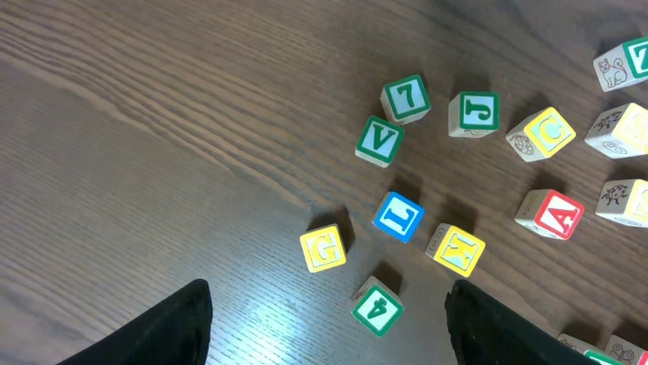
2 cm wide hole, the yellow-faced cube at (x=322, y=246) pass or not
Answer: nope
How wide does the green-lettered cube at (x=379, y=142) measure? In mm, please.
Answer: 31 mm
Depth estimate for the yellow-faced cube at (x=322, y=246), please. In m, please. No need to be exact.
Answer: 0.26 m
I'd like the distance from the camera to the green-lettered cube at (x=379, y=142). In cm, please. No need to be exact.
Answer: 26 cm
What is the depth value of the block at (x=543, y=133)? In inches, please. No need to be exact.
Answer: 10 in
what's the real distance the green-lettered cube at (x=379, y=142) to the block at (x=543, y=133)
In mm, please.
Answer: 125 mm
